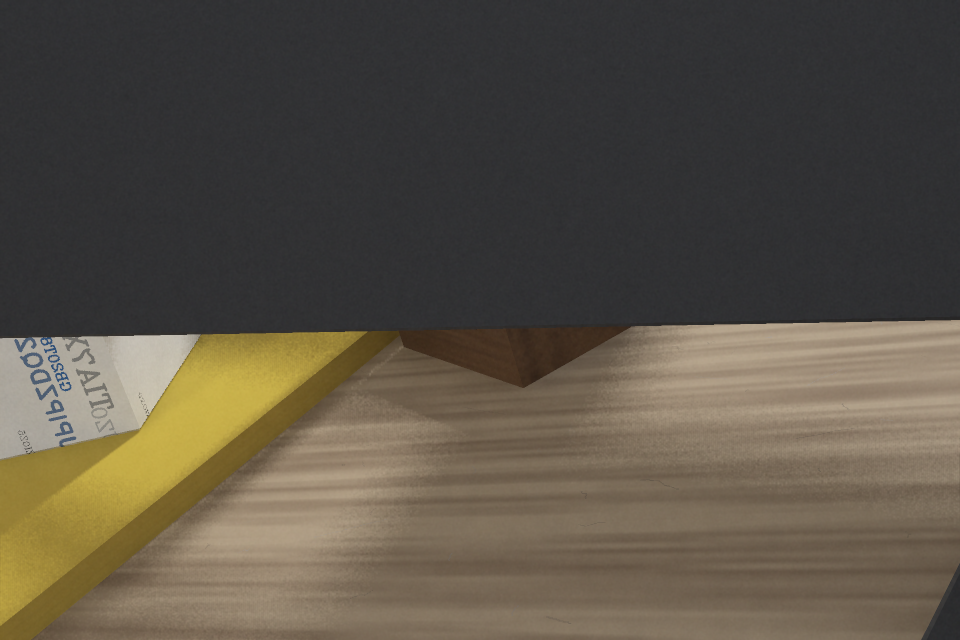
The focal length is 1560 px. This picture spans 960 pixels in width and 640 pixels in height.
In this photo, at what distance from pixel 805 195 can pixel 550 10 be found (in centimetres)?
4.1

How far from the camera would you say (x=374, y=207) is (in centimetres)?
23.8

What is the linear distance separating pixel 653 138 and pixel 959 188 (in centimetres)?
4.0

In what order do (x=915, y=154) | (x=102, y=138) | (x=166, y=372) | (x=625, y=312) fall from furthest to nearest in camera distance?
(x=166, y=372)
(x=102, y=138)
(x=625, y=312)
(x=915, y=154)

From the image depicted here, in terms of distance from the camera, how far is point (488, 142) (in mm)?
221

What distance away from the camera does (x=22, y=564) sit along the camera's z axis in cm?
37.7

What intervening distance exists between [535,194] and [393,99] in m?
0.03

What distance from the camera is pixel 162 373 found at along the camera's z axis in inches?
18.02

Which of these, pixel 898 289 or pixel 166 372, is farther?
pixel 166 372

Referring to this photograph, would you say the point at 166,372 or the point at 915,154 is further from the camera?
the point at 166,372

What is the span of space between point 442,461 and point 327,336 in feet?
0.30

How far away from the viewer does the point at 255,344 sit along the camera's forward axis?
0.47m

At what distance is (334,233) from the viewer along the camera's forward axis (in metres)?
0.24

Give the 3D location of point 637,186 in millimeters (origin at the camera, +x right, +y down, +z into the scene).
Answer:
(21, -18, 212)

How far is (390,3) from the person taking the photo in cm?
21.9

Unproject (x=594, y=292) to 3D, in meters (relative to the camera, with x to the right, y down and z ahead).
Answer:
(0.016, -0.004, 0.224)

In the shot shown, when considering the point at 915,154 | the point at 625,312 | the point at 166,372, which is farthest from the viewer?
the point at 166,372

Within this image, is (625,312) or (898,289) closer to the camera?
(898,289)

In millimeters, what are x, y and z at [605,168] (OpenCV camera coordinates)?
(17, -21, 213)

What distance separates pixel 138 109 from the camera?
0.26 m

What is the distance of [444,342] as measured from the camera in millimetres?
435

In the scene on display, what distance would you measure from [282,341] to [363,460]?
3.32 inches

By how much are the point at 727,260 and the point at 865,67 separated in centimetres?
3.4
